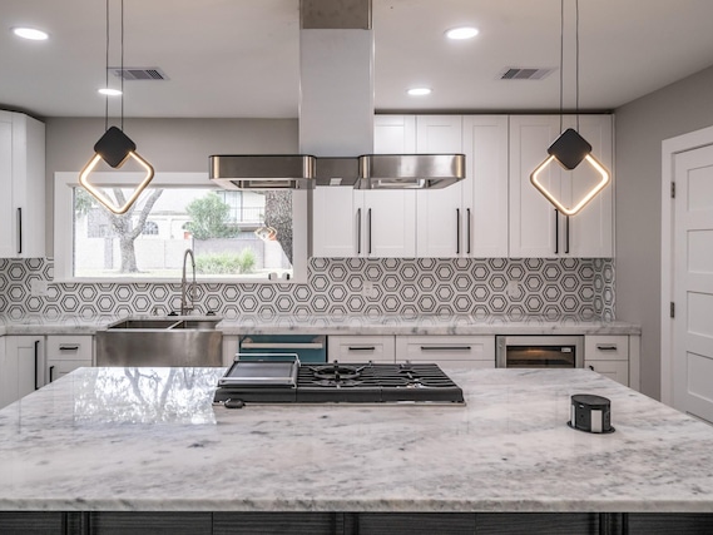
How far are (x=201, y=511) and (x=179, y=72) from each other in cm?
276

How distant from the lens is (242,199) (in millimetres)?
4955

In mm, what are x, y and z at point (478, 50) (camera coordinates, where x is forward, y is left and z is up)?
(3258, -624, 1113)

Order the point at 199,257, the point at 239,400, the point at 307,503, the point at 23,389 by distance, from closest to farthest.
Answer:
the point at 307,503, the point at 239,400, the point at 23,389, the point at 199,257

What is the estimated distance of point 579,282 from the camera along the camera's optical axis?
4928 mm

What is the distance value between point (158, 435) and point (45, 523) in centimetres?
35

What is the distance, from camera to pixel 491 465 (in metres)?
1.55

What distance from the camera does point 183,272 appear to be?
4533 millimetres

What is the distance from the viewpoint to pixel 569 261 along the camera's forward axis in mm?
4918

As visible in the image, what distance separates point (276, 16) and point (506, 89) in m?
1.82

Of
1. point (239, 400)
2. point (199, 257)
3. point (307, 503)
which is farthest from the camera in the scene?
point (199, 257)

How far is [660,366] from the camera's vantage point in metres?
4.00

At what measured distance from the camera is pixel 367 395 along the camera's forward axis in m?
2.12

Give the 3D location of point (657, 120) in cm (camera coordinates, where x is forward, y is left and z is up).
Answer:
(404, -190, 93)

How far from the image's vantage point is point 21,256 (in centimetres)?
447

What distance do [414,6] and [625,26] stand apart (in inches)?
40.5

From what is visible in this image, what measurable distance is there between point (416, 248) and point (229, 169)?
96.6 inches

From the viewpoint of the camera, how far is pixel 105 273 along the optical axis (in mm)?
4917

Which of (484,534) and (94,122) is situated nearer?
(484,534)

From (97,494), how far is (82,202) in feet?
13.2

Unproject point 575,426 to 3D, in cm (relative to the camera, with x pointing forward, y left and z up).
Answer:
(186, -64, -47)

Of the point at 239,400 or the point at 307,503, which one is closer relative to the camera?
the point at 307,503

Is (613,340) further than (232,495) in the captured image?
Yes
